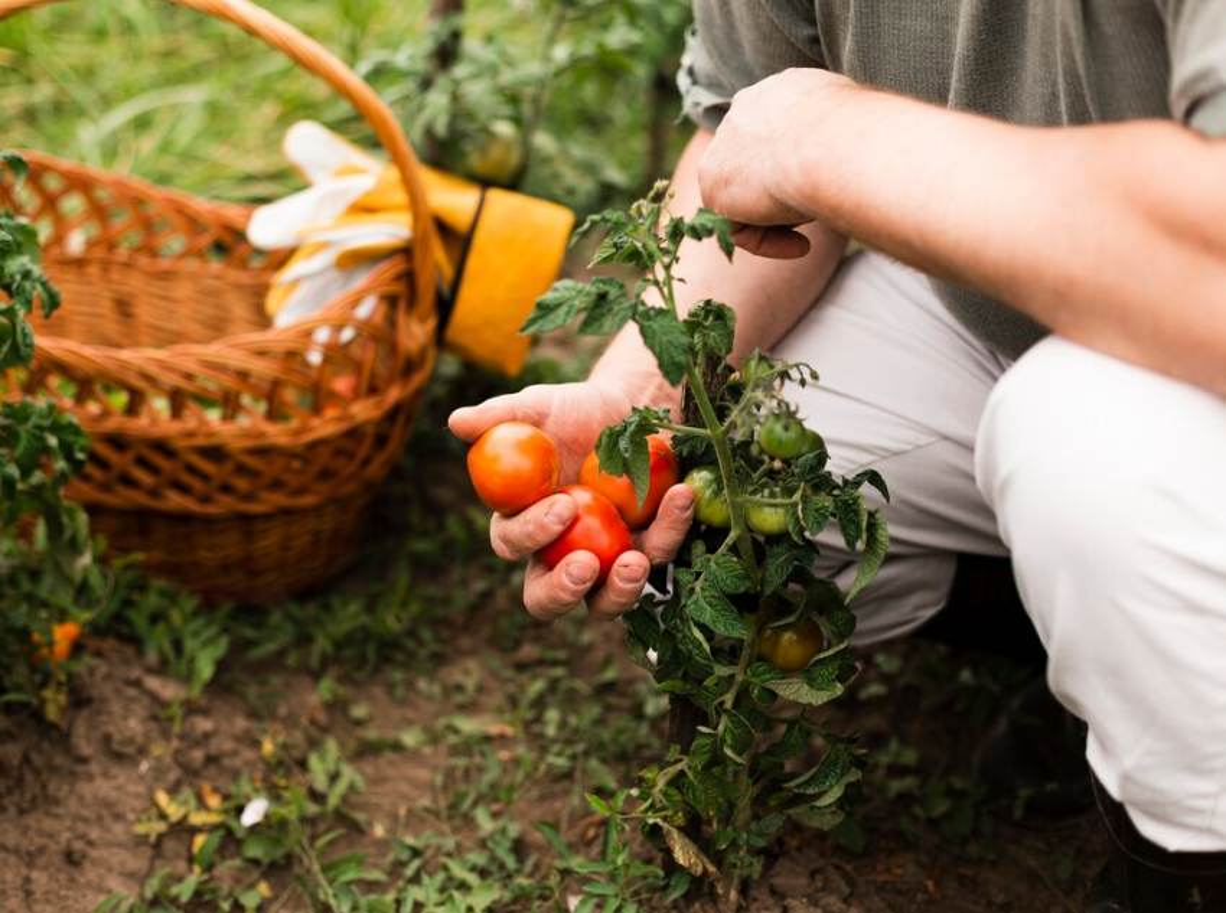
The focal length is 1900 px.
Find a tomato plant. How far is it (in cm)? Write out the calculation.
Location: (731, 566)
Endpoints: (662, 185), (737, 900)
Span in pixels = √((737 - 662)² + (900 - 185)²) = 719 px
Actual span ≈ 45.5 cm
Depth = focal length · actual span / span in pixels = 1900 · 45.5 / 719 = 120.2 cm
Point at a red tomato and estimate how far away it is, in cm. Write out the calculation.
Location: (628, 488)
Endpoints: (580, 483), (675, 473)
Span in pixels = √((675 - 580)² + (483 - 473)²) = 96 px
Actual span ≈ 6.2 cm
Depth = focal length · actual span / span in pixels = 1900 · 6.2 / 96 = 122.7 cm
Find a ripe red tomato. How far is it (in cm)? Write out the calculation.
Location: (514, 466)
Endpoints: (483, 501), (544, 433)
Span in pixels = √((544 - 483)² + (501 - 433)²) = 91 px
Actual span ≈ 5.8 cm
Depth = focal length · actual span / span in pixels = 1900 · 5.8 / 91 = 121.1 cm
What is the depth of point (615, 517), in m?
1.217
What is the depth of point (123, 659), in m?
1.607
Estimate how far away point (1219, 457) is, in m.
1.065
